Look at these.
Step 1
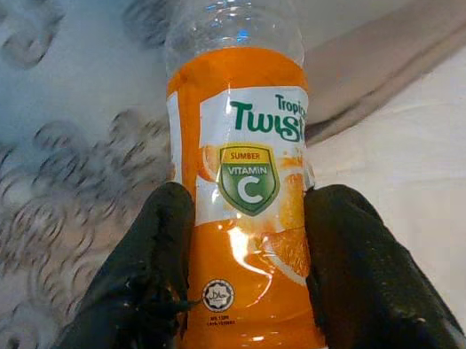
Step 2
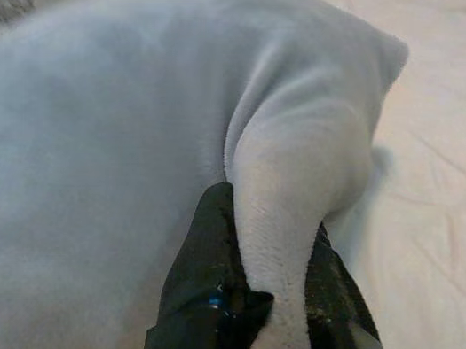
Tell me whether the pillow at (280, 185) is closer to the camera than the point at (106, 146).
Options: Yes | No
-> Yes
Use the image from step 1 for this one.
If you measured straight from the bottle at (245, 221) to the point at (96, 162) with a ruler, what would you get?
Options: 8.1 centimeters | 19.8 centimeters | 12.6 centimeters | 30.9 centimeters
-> 19.8 centimeters
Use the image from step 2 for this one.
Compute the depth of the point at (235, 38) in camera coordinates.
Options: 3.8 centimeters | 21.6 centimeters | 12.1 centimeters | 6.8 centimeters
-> 12.1 centimeters
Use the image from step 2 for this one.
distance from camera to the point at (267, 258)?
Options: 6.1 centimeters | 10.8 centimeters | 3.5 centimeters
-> 6.1 centimeters
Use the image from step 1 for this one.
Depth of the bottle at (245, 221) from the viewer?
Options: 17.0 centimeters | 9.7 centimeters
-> 9.7 centimeters
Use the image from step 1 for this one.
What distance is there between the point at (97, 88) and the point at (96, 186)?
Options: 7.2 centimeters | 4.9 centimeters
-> 7.2 centimeters
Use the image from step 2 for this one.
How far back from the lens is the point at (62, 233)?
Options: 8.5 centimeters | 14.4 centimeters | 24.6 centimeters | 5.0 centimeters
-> 8.5 centimeters
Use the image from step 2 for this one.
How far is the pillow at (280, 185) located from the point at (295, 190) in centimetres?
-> 0.3 centimeters.
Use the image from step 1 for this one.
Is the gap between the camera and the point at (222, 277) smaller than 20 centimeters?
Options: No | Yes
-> Yes
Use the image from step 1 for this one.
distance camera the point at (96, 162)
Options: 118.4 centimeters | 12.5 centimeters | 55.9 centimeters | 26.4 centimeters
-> 26.4 centimeters
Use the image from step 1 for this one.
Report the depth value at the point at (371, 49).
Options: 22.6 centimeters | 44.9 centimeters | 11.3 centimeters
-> 44.9 centimeters
